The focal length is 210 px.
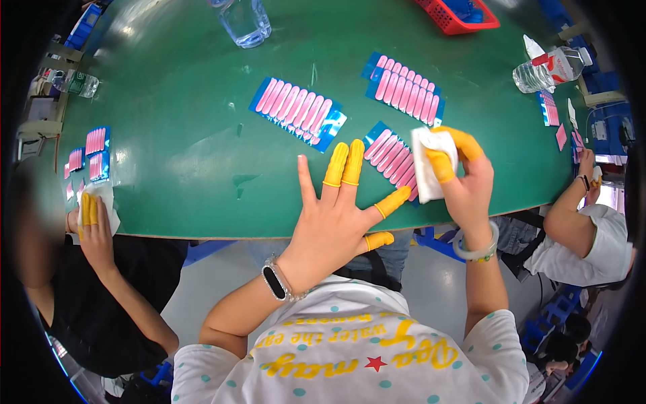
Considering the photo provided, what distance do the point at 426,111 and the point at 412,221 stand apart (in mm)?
158

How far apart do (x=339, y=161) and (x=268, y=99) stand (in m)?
0.131

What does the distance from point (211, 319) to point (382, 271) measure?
1.164 feet

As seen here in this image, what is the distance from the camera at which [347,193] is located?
232 millimetres

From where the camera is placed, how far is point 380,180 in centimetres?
26.2

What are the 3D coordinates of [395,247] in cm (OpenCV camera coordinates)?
(16.2, 11.9, 45.5)

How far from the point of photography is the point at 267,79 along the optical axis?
0.821ft

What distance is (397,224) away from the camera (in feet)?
0.883

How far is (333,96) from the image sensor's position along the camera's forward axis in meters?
0.252

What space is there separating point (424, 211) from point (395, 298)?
0.187m

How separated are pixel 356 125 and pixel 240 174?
0.551ft

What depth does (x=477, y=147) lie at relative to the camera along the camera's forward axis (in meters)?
0.164

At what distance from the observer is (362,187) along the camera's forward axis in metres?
0.262

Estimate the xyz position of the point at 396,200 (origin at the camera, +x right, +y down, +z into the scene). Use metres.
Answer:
(0.082, 0.005, 0.234)

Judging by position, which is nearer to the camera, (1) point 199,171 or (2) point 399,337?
(2) point 399,337

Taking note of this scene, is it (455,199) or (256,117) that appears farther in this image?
(256,117)

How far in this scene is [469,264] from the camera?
0.845ft

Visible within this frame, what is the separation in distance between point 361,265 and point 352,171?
269 mm

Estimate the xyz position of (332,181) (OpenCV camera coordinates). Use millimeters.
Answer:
(6, -16, 224)

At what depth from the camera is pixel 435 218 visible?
0.883 ft

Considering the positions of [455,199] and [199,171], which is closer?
[455,199]
